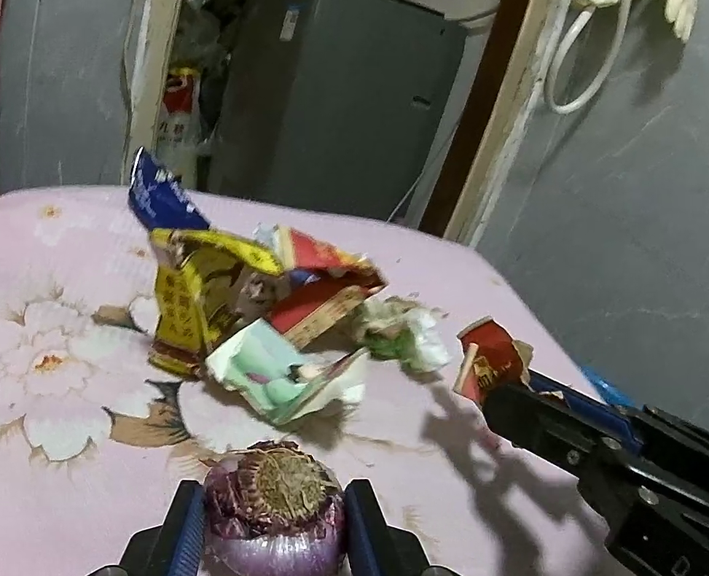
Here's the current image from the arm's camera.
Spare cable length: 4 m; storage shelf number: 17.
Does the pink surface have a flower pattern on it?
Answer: Yes, the pink surface has a flower pattern.
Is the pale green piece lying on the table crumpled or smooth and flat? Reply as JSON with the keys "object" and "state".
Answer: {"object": "pale green piece", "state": "crumpled"}
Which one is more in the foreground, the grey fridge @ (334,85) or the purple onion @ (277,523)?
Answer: the purple onion
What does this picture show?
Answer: A purple onion sits between two gripper fingers at a pink floral table, with several wrappers behind it and another black gripper on the right holding a red scrap.
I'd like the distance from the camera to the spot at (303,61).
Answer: 0.984 m
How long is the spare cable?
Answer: 4 m
